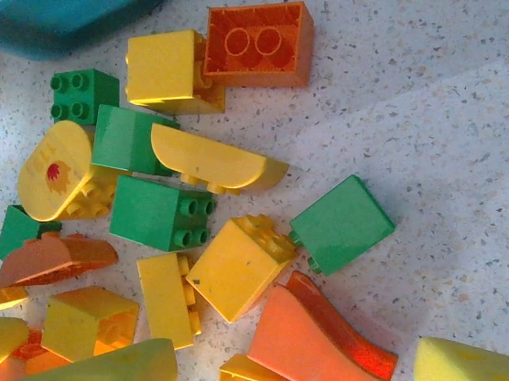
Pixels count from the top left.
Which is farther from the tips of the gripper's fingers, the green brick near column 81, row 90 or the yellow brick near column 247, row 255? Format: JSON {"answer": "green brick"}
Going sideways, which direction moves the gripper away from the green block near column 345, row 223: right or left? Format: JSON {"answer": "left"}
Image-space vertical direction of the green brick near column 81, row 90 relative to the green block near column 345, row 223: up or down? Format: JSON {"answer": "up"}
Does the gripper undershoot the green block near column 345, row 223 with its fingertips when it advances 14 cm in its pointing direction? Format: JSON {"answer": false}
